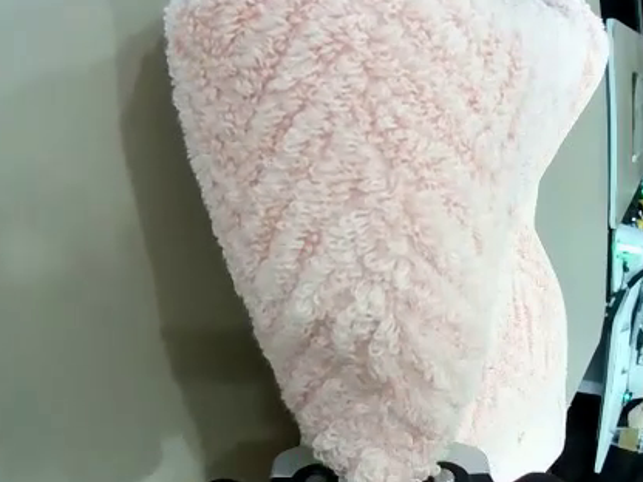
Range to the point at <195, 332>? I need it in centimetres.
Around 15.1 cm.
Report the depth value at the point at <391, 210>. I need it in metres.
Around 0.103 m.
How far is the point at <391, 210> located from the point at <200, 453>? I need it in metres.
Around 0.097 m.
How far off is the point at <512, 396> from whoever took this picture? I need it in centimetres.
Around 20.2 cm.
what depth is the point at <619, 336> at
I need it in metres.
Around 1.532 m.
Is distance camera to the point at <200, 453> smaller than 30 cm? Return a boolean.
True
